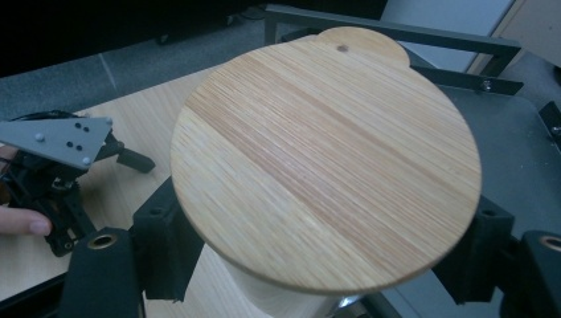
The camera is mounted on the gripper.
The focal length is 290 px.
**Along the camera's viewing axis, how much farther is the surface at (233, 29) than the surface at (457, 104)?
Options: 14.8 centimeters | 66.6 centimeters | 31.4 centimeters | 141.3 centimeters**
141.3 centimeters

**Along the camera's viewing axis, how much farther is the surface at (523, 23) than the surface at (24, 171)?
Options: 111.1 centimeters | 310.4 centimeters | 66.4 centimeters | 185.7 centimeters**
111.1 centimeters

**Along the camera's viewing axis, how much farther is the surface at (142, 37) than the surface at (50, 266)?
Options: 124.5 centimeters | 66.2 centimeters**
124.5 centimeters

